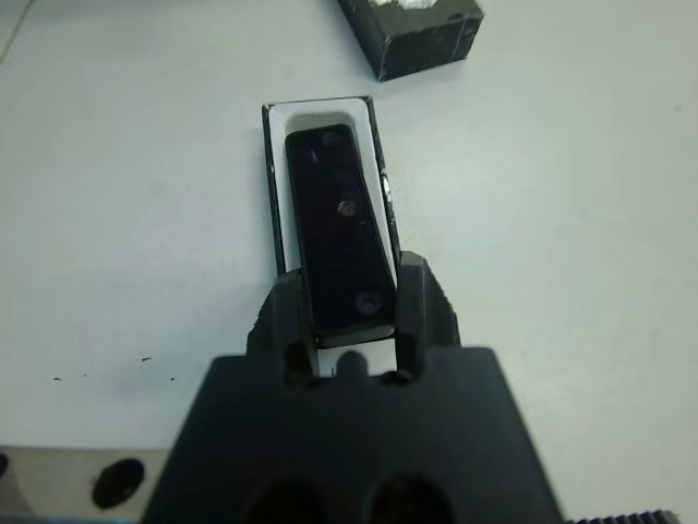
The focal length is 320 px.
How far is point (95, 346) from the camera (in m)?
0.134
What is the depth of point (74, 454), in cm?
12.3
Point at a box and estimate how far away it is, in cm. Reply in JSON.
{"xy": [408, 37], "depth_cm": 15.5}
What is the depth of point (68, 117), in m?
0.157
